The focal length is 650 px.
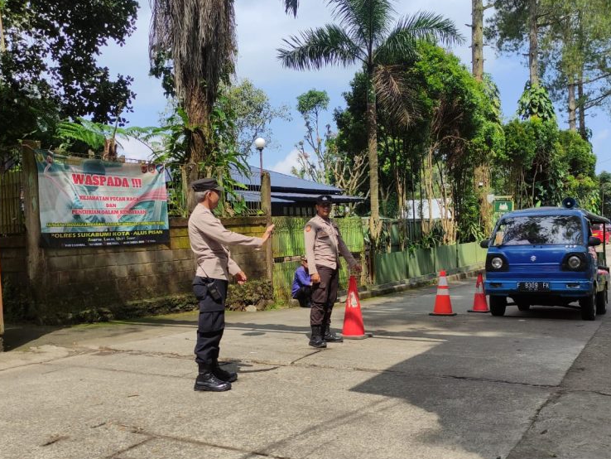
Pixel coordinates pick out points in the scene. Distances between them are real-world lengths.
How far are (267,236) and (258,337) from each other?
10.0 feet

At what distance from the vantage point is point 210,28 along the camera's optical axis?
12.3 meters

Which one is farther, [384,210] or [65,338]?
[384,210]

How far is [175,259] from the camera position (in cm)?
1153

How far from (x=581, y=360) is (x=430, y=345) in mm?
1774

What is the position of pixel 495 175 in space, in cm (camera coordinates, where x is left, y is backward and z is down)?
(-905, -3094, -257)

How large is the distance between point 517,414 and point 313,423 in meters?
1.61

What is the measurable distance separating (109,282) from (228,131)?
477 centimetres

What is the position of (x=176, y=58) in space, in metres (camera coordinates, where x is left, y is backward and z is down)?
(2.39, -12.39, -3.18)

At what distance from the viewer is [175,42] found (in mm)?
12352

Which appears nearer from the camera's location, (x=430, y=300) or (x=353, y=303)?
(x=353, y=303)

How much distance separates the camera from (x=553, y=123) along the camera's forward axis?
3070cm

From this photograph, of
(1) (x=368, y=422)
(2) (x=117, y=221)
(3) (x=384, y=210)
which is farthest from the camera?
(3) (x=384, y=210)

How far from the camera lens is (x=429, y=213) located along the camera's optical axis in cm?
2141

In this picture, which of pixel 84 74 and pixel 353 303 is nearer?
pixel 353 303

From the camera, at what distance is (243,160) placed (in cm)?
1346

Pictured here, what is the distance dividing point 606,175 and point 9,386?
78.3 meters

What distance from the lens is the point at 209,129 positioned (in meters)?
12.7

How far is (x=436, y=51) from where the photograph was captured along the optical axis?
19.8 m

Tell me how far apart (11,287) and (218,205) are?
4.30 metres

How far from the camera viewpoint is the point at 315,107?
128ft

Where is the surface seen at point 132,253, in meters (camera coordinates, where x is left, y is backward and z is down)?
(2.84, -10.77, 0.39)

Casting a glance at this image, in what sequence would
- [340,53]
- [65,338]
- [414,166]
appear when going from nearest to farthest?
1. [65,338]
2. [340,53]
3. [414,166]
